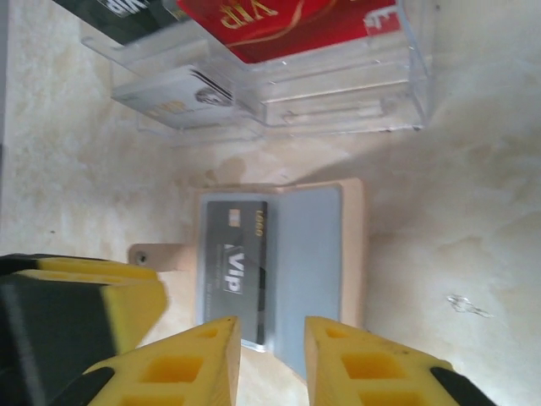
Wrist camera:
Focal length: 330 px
The distance from the camera to pixel column 37, row 103 is 0.458 m.
The black card at column 118, row 17 lies at roughly 0.201 m from the camera.
The scene depth at the red card at column 279, row 21 is 0.150 m.
The straight-line distance between the red card at column 279, row 21 and the black card at column 118, row 17 is 0.114 m.
The distance between the camera and pixel column 10, row 156 comes out to 0.521 m.
The distance between the camera and the silvery card at column 173, row 93 comes out to 0.201 m.
Along the optical axis, pixel column 29, row 156 lies beyond pixel column 217, row 63 by 0.294 m.
The distance of the silvery card at column 173, row 93 from pixel column 29, row 156 is about 0.396 m.
